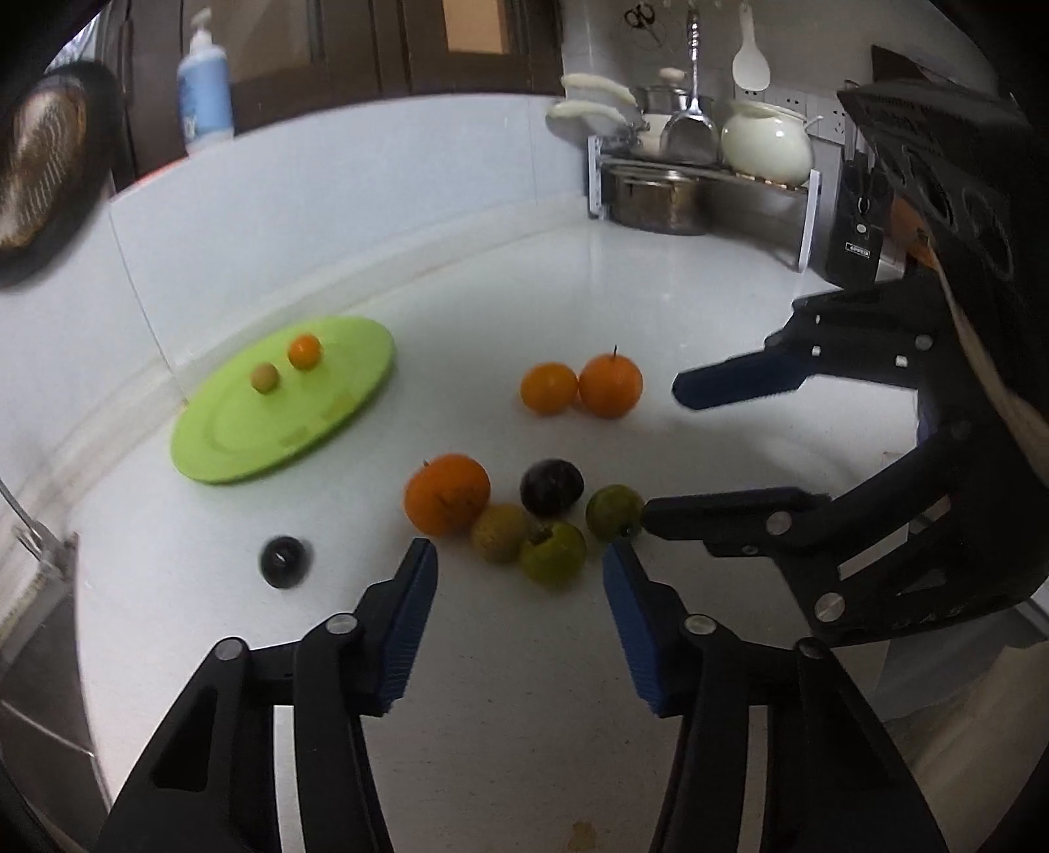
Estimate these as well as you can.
Query: Which vertical rule-of-thirds line is the lime green plate near (235, 430) farther from: left or right?
Result: right
Query: To centre the lime green plate near (235, 430) in the photo, should the camera be panned right or left?
Result: left
